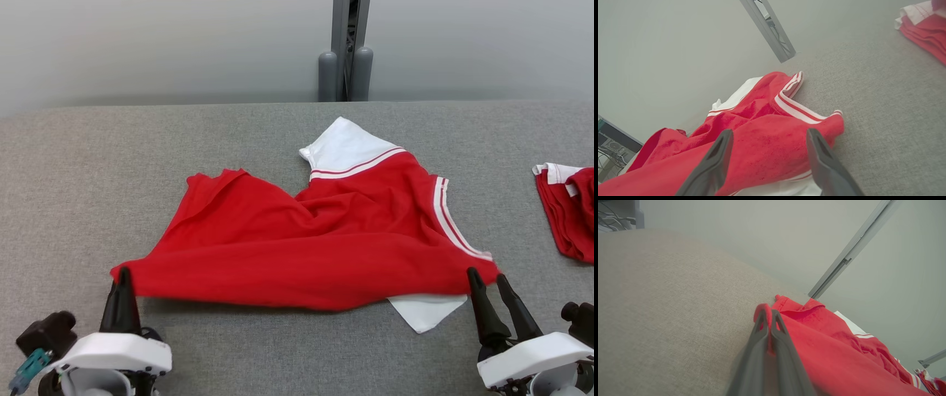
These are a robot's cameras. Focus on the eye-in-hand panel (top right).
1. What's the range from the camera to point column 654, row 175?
Maybe 18.1 cm.
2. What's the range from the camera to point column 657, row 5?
Maybe 59.2 cm.
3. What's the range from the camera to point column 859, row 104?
Maybe 17.5 cm.
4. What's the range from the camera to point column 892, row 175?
Maybe 11.9 cm.
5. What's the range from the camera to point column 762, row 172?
Maybe 15.0 cm.
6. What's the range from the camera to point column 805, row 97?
Maybe 23.1 cm.
